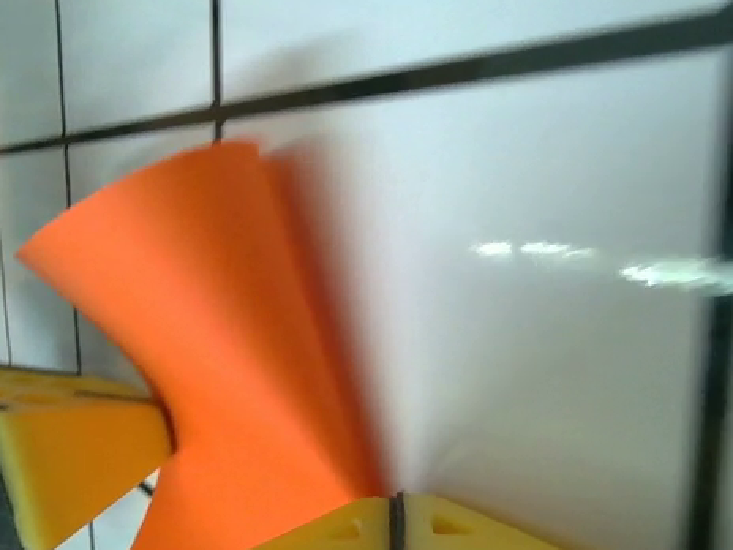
Which of the two, pixel <501, 160> or pixel <98, 177>, is further from the camera? I'd go with pixel <98, 177>.
please estimate depth for pixel <136, 471> It's about 0.152 meters away.
Which one's nearer, pixel <176, 231> or pixel <558, 190>? Closer: pixel <558, 190>
How far does the camera sit from pixel <577, 375>? Roughly 0.073 meters from the viewpoint.
